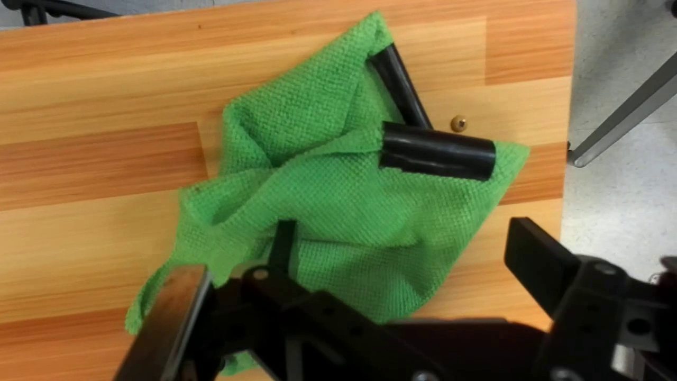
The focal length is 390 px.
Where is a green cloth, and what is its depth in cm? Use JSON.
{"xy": [391, 221], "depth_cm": 18.5}
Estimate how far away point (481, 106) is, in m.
0.196
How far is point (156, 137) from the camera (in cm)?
18.6
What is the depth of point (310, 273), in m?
0.179
